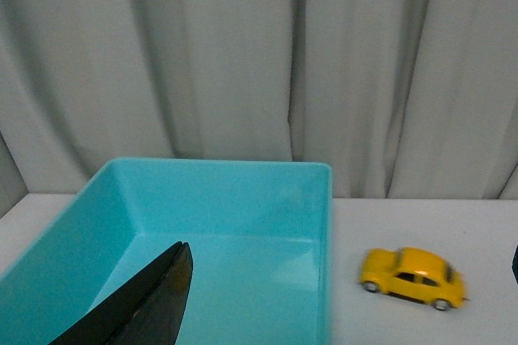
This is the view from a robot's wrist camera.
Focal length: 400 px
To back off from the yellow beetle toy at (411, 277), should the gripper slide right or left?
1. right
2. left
2. left
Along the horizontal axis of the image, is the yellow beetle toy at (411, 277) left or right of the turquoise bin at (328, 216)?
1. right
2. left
1. right
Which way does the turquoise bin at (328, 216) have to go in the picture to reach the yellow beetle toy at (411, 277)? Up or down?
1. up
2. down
2. down
